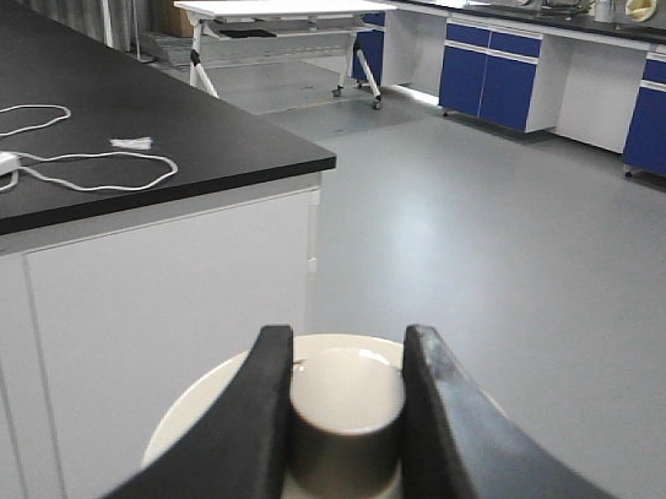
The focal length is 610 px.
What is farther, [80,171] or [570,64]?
[570,64]

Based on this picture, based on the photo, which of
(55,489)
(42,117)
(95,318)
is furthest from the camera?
(42,117)

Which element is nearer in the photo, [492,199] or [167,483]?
[167,483]

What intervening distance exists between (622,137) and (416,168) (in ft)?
4.382

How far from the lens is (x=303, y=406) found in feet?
0.348

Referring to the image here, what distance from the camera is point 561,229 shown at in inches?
108.14

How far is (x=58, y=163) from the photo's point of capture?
1.029 m

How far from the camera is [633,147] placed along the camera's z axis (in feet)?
10.788

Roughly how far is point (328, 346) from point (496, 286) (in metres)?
2.209

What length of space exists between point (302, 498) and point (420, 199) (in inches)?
116.30

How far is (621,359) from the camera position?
190.3cm

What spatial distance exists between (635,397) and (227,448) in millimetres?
1923

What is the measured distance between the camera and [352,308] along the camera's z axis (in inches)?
82.59

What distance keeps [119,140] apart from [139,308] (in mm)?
338

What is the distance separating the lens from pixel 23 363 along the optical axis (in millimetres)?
959

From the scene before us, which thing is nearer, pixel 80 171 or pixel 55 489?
pixel 80 171

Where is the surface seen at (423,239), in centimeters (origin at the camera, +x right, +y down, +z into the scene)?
(38.7, -4.2, 259.2)

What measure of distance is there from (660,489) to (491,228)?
1.424m

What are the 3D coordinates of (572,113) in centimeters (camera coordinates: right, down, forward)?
(155.0, -88.5, 389.8)

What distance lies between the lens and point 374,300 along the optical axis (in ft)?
7.031

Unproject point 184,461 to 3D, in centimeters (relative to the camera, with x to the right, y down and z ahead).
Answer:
(-1.9, 2.7, 8.0)

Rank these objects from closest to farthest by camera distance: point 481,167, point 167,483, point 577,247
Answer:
point 167,483 → point 577,247 → point 481,167

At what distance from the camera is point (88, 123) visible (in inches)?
49.18
